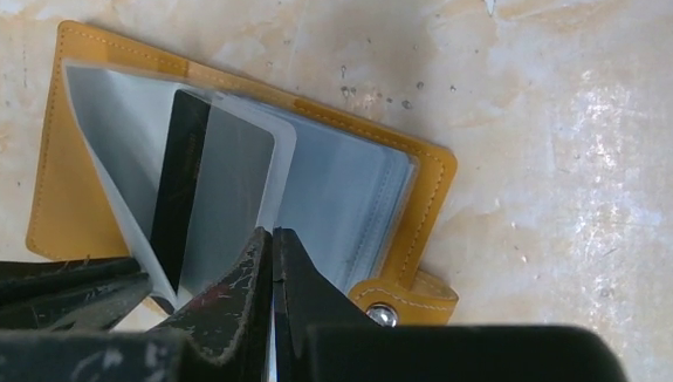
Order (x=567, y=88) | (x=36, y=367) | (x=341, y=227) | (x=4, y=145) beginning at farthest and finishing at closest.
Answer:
(x=4, y=145)
(x=341, y=227)
(x=567, y=88)
(x=36, y=367)

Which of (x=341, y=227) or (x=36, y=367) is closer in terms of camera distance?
(x=36, y=367)

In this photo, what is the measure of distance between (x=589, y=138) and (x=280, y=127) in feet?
0.309

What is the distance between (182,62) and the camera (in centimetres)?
18.3

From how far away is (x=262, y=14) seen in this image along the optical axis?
17.5 cm

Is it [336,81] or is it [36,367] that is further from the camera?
[336,81]

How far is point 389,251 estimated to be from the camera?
18.0cm

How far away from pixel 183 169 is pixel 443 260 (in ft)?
0.321

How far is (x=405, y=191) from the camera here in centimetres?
17.3

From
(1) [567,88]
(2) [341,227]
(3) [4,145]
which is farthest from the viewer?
(3) [4,145]

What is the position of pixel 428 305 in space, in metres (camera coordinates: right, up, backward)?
(0.031, -0.038, -0.175)

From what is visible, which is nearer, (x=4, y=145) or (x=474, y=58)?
(x=474, y=58)

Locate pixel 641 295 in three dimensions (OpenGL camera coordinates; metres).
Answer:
(0.093, -0.032, -0.164)

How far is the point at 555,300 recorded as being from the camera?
17.0 cm

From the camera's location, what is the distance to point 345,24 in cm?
16.9

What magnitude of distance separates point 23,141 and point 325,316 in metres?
0.191

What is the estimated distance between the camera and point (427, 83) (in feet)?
0.546

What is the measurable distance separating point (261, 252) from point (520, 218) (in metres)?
0.091

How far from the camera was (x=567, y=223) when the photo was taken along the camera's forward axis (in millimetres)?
165

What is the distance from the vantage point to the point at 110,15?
0.621 feet

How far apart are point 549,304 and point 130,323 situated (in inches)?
6.57

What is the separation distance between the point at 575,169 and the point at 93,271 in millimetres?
164

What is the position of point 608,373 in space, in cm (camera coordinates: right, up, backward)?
(1.7, -1.2, -3.5)
